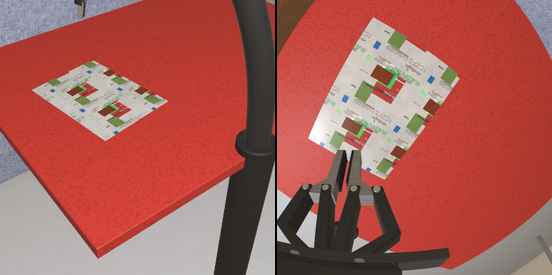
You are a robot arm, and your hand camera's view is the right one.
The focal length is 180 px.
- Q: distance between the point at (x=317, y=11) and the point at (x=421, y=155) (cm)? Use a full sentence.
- The distance of the point at (x=317, y=11) from the point at (x=421, y=155) is about 38.7 centimeters.
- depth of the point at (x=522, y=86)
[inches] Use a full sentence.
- The distance from the camera to the point at (x=522, y=86) is 14.7 inches.
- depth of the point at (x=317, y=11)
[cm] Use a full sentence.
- The point at (x=317, y=11) appears at a camera distance of 24.8 centimeters.
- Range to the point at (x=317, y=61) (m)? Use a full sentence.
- Relative to the camera, the point at (x=317, y=61) sits at a depth of 0.291 meters.
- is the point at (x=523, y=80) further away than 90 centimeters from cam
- no
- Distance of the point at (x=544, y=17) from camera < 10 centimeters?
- no
